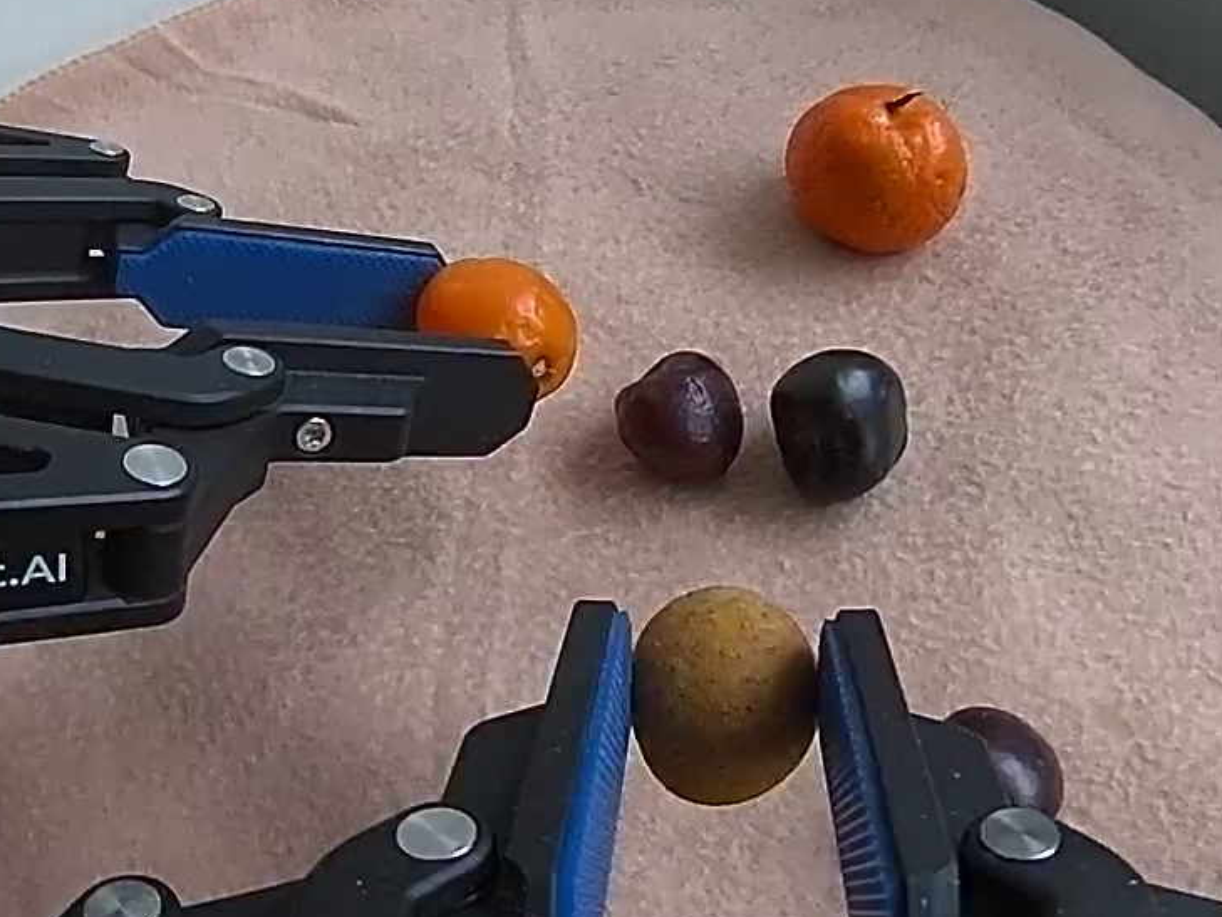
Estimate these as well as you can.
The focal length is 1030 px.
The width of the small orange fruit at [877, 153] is 1.6 inches.
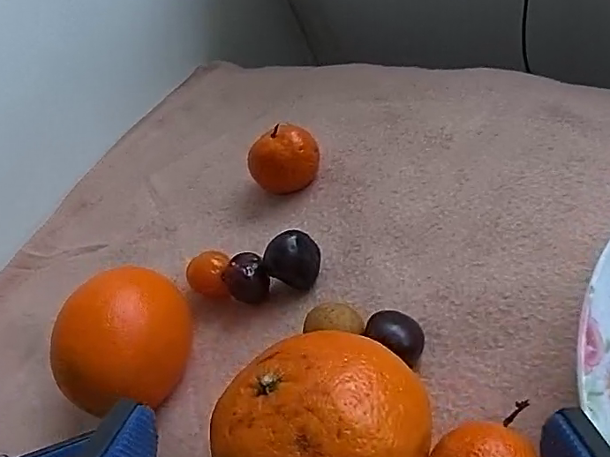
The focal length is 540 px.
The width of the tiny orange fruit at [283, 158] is 1.6 inches.
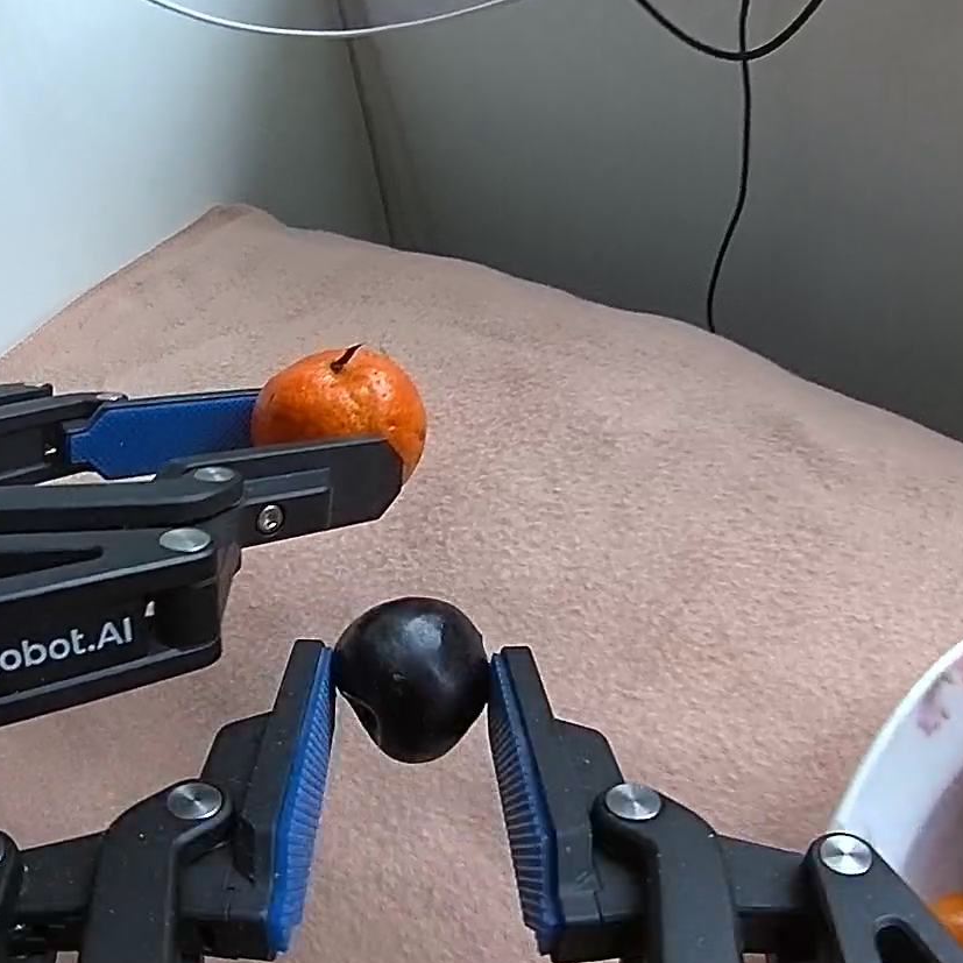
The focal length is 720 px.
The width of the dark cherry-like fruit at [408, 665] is 0.9 inches.
